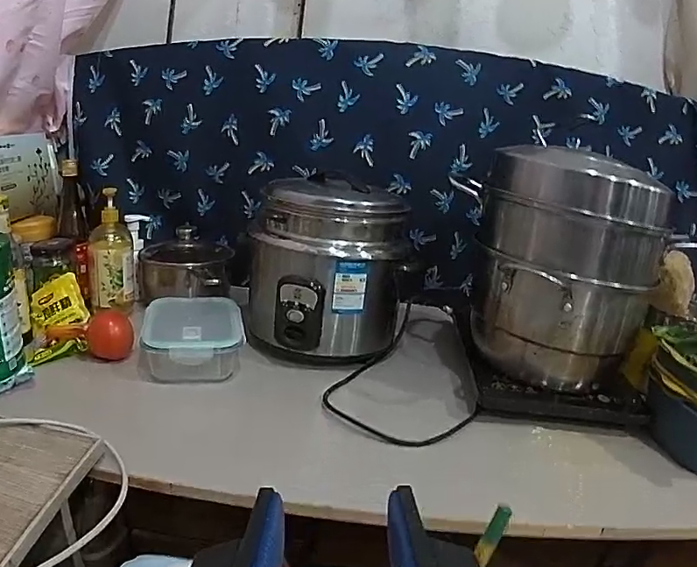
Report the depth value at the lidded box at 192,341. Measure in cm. 70.8 cm
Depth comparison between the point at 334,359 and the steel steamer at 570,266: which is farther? the point at 334,359
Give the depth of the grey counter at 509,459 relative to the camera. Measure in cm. 62.2 cm
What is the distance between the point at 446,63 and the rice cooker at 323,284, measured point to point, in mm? 499 mm
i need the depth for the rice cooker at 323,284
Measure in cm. 76.3 cm
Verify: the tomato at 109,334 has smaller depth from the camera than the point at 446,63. yep
